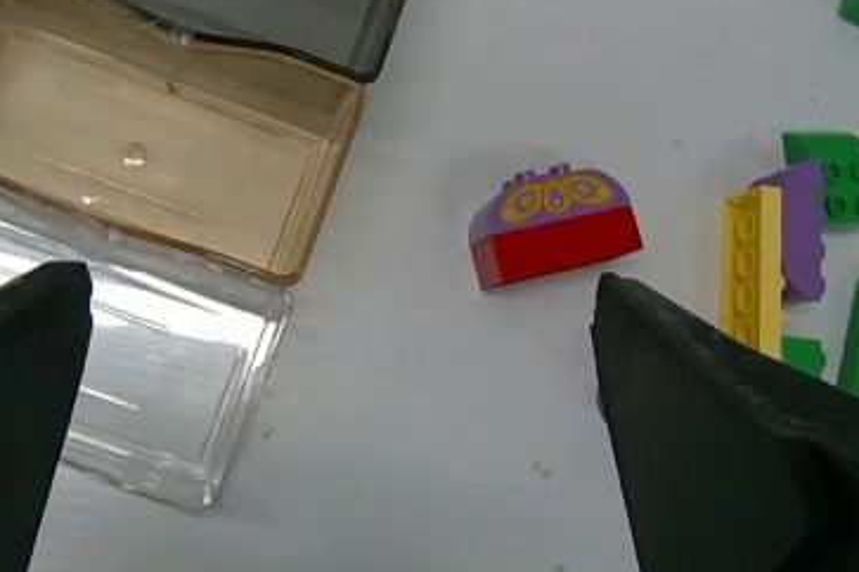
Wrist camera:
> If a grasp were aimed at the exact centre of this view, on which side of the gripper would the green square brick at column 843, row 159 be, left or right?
Right
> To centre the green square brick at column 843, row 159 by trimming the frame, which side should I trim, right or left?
Left
